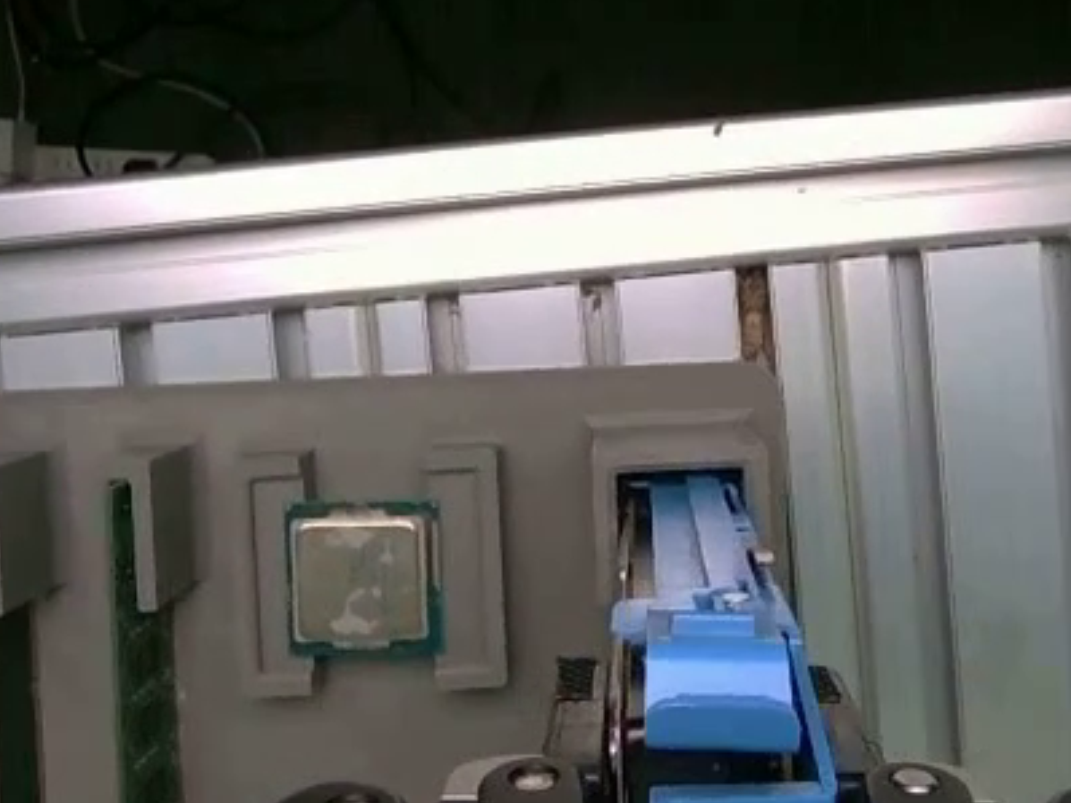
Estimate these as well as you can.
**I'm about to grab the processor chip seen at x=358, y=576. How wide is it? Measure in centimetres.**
Around 4 centimetres across.

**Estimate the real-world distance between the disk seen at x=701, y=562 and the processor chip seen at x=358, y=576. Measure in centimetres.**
Roughly 11 centimetres.

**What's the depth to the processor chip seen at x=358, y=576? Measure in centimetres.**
I'd estimate 25 centimetres.

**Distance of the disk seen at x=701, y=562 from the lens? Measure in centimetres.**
The disk seen at x=701, y=562 sits about 18 centimetres away.

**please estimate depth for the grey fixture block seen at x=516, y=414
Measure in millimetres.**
The camera is 268 millimetres from the grey fixture block seen at x=516, y=414.

